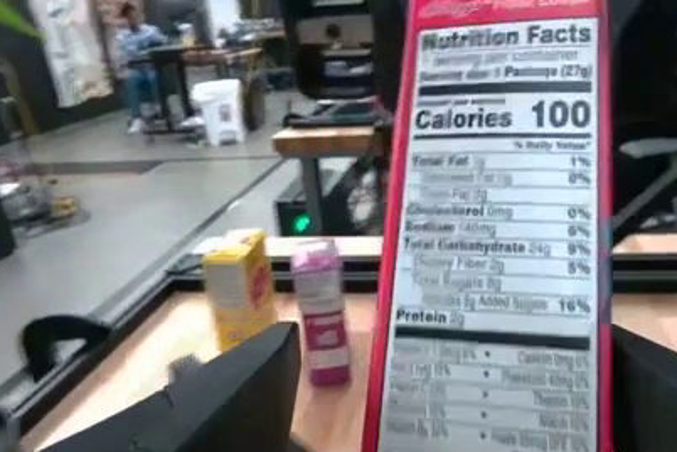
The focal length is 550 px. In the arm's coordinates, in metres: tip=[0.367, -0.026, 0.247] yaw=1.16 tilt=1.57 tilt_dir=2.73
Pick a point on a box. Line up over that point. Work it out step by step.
Box: at (495, 267)
Spot straight below the gripper: (451, 349)
Offset right in the picture ≈ 0.009 m
Offset up in the picture ≈ -0.005 m (measured in the arm's xy plane; from this camera angle, the point appears above the landing spot)
Picture right, in the arm's axes = (cos(yaw), sin(yaw)) = (cos(1.16), sin(1.16)) = (0.399, 0.917)
Picture up, in the arm's axes = (-sin(yaw), cos(yaw)) = (-0.917, 0.399)
Move = offset right · picture right + offset up · picture up = 0.009 · (0.399, 0.917) + (-0.005) · (-0.917, 0.399) = (0.008, 0.006) m
Target = tip + move = (0.367, -0.026) + (0.008, 0.006) = (0.375, -0.020) m
Length of the move = √(0.008² + 0.006²) = 0.010 m
Lined up before moving (within 0.02 m)? 0.010 < 0.02, so yes
